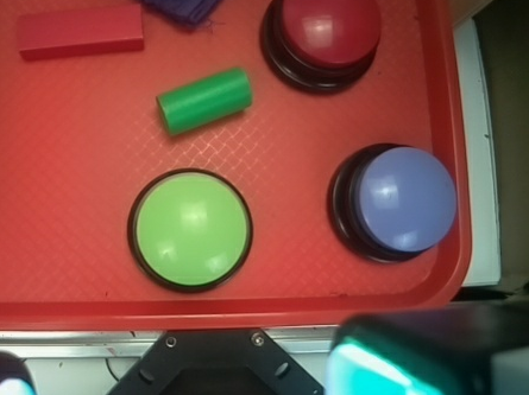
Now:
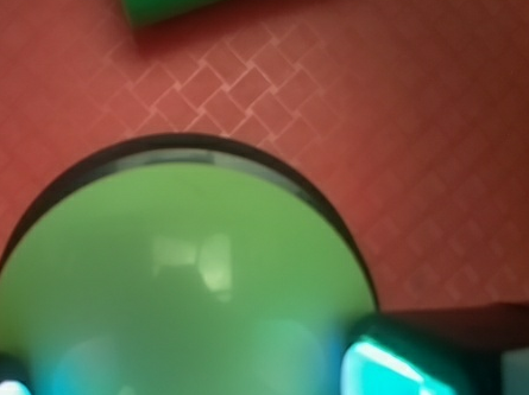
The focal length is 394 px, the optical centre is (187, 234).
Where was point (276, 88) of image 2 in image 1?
[217, 152]
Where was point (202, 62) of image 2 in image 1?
[192, 144]
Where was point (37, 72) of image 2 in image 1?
[137, 150]
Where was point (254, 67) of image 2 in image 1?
[210, 145]
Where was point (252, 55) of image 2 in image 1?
[209, 141]
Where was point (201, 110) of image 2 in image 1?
[193, 160]
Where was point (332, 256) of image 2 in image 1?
[228, 197]
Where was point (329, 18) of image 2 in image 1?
[234, 127]
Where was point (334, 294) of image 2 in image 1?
[230, 207]
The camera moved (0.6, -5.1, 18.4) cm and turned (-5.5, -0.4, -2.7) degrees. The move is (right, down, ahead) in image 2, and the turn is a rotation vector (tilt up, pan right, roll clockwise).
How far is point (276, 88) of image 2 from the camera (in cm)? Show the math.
Match in image 1: (217, 152)
Lens distortion: small
Corrected for the turn = (217, 152) rotated by (5.5, 0.4, 2.7) degrees = (225, 113)
Disparity in x = 225 − 276 = -51 px
Pixels from centre = 225 − 187 = 38 px
Depth = (focal length × move right − pixels from centre × move ahead) / disparity = (394 × 0.6 − 38 × 18.4) / (-51) = (236.4 − 699.2) / (-51) = -462.8 / (-51) = 9.1 cm
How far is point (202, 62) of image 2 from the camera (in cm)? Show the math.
Match in image 1: (192, 144)
Lens distortion: small
Corrected for the turn = (192, 144) rotated by (5.5, 0.4, 2.7) degrees = (200, 104)
Disparity in y = 104 − 62 = 42 px
Pixels from centre = 104 − 234 = -130 px
Depth = (focal length × move down − pixels from centre × move ahead) / disparity = (394 × (-5.1) − (-130) × 18.4) / 42 = (-2009.4 − (-2392)) / 42 = 382.6 / 42 = 9.1 cm
